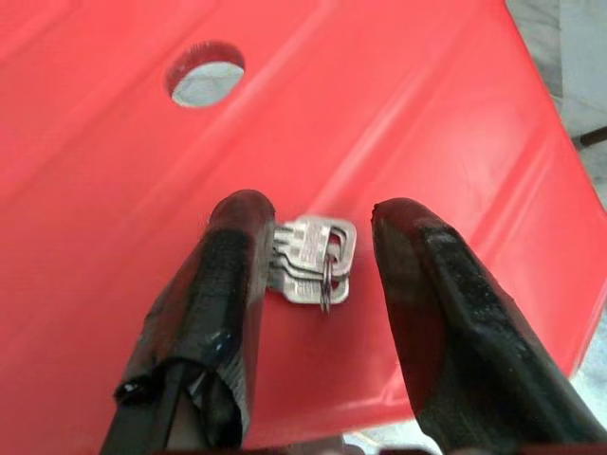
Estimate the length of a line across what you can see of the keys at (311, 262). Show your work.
Physical size ≈ 2.4 cm
Opposite edges: (305, 303), (318, 216)
Size in pixels = √((318 − 305)² + (303 − 216)²) = 88 px
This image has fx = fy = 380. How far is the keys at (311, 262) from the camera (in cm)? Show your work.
Depth = focal length × physical size / size in pixels = 380 × 2.4 / 88 = 10.4 cm
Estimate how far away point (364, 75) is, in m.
0.134
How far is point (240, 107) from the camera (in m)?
0.131
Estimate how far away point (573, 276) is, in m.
0.113
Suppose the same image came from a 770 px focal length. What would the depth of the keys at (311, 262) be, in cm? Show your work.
Depth = focal length × physical size / size in pixels = 770 × 2.4 / 88 = 21.0 cm
